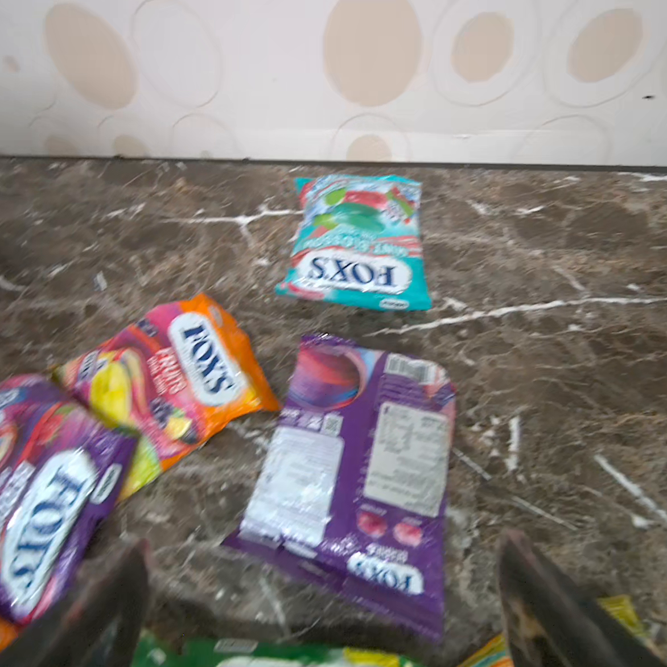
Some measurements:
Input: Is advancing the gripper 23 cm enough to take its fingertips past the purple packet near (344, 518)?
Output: Yes
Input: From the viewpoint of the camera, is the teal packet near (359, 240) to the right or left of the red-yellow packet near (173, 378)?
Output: right
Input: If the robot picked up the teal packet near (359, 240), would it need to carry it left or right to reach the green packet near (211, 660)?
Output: left
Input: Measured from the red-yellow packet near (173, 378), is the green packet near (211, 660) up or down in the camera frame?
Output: down
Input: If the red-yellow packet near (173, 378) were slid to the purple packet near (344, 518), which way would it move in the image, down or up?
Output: down
